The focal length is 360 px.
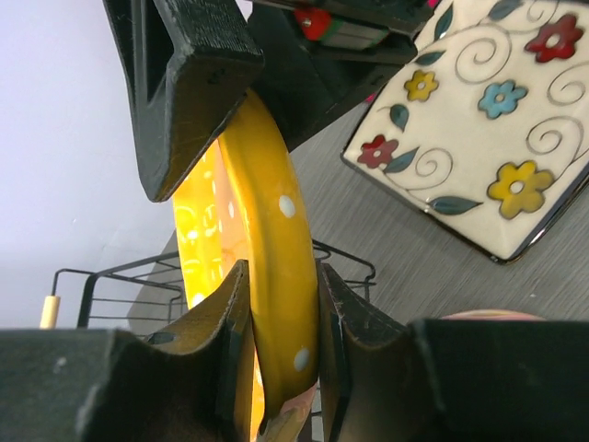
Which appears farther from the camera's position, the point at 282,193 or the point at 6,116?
the point at 6,116

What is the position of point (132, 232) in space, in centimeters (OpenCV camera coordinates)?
(-30.0, 1.8, 66.0)

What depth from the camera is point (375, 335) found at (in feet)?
0.238

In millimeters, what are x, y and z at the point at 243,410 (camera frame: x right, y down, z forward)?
(-13, 47, 90)

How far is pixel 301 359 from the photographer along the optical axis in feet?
0.347

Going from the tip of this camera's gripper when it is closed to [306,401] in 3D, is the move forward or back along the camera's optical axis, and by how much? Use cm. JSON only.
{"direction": "back", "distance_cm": 3.8}

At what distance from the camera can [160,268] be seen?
0.697 meters

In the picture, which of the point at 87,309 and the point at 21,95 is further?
the point at 87,309

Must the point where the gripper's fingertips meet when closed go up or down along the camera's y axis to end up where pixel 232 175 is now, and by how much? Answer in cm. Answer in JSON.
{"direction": "up", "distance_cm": 3.2}

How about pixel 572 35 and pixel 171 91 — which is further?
pixel 572 35

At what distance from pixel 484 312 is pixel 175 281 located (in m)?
0.509

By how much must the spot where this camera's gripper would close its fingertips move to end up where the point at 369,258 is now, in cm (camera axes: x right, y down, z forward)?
(8.7, 2.2, 26.2)

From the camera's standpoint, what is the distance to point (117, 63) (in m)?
0.504

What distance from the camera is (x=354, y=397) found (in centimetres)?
5.7

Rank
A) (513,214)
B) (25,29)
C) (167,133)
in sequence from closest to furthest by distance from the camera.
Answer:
(167,133), (513,214), (25,29)

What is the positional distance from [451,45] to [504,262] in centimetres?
22.2

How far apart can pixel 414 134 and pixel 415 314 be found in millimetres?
181

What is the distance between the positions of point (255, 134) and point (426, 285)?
0.997ft

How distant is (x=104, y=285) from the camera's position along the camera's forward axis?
68.8 centimetres

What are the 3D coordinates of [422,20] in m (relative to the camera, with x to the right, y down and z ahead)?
(0.040, -0.063, 0.111)

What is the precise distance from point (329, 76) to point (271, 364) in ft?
0.325

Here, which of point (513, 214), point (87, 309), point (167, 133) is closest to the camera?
point (167, 133)

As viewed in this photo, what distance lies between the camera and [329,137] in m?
0.495

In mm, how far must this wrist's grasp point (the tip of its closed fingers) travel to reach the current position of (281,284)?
46

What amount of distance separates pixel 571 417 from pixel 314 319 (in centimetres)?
8.2

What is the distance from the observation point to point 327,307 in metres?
0.095

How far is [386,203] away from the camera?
0.414 m
